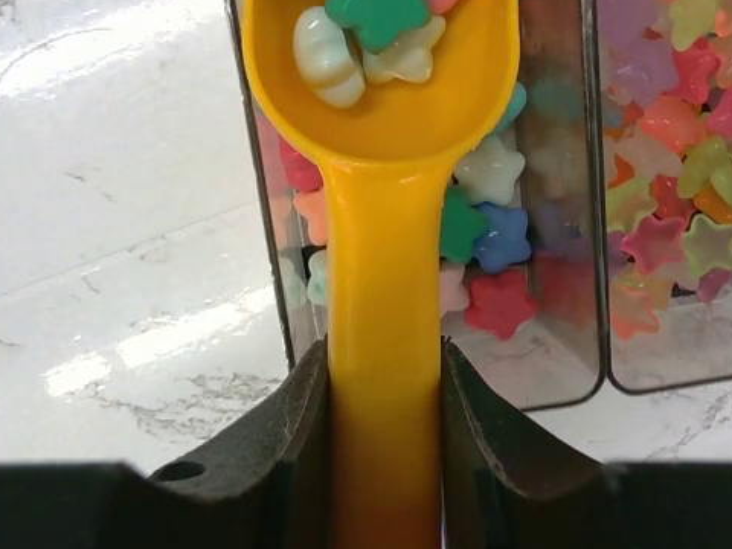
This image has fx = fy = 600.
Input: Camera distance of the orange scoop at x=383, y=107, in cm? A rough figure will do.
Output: That's 12cm.
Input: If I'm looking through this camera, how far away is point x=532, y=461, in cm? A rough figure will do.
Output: Depth: 8cm.
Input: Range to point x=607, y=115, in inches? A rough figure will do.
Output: Approximately 7in.
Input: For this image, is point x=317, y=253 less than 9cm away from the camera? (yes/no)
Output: No.
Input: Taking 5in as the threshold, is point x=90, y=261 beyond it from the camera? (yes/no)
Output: Yes.
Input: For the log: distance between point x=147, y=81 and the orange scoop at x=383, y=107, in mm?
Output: That's roughly 100mm.
